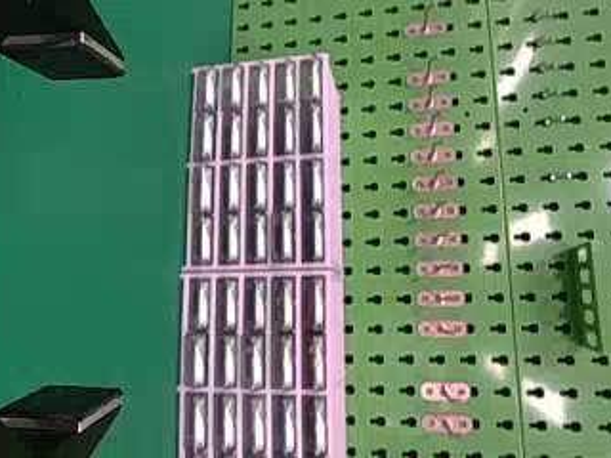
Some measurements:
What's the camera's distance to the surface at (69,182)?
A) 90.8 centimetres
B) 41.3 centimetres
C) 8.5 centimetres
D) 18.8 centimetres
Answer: B)
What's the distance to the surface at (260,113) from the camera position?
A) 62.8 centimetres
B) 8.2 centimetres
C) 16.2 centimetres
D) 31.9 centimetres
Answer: A)
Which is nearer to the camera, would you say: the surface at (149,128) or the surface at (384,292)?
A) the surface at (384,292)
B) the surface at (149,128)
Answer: B)
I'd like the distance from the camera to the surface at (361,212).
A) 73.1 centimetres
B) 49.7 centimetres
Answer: A)
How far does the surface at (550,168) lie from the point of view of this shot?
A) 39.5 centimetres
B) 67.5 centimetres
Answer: B)
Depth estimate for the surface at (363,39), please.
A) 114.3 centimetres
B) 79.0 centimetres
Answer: B)
